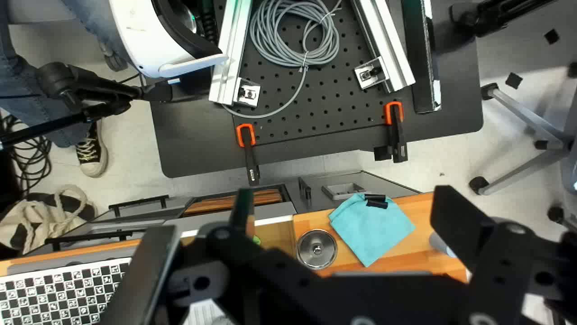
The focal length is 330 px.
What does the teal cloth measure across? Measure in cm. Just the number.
14.5

